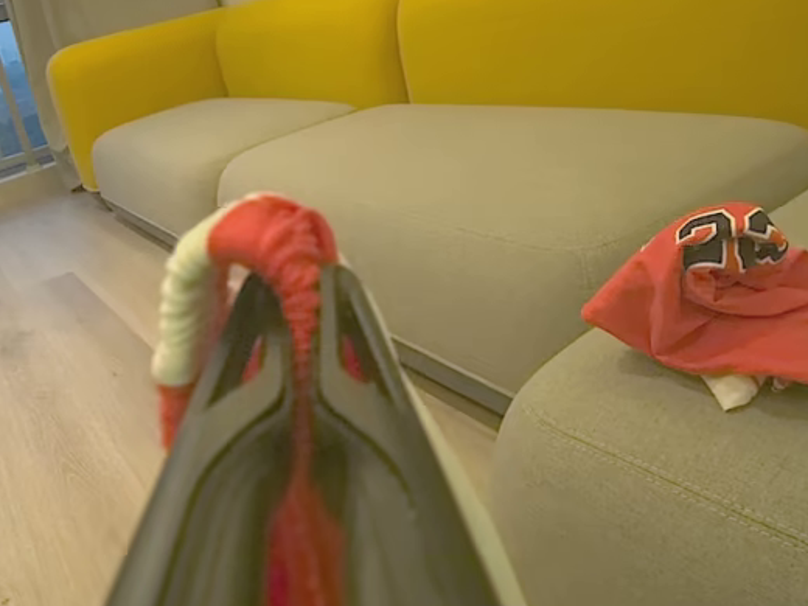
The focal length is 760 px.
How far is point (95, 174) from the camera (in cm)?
292.2
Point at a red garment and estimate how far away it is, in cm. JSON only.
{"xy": [717, 299], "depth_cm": 53.1}
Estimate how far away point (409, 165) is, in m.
1.282
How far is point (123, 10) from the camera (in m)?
3.618
